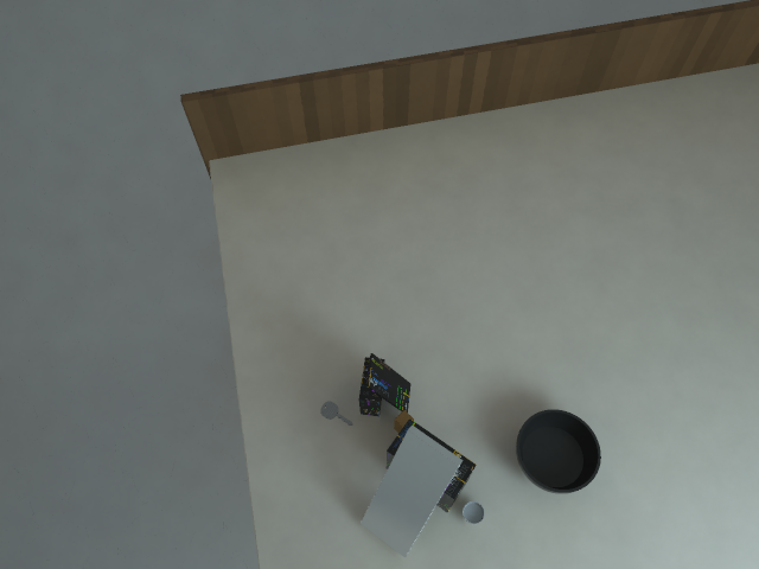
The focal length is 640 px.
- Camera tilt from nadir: 29°
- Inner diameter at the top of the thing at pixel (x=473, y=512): 31 millimeters
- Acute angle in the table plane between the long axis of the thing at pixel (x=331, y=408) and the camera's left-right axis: 33°
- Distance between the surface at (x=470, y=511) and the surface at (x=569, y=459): 178 millimeters
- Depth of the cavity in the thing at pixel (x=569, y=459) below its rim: 40 millimeters
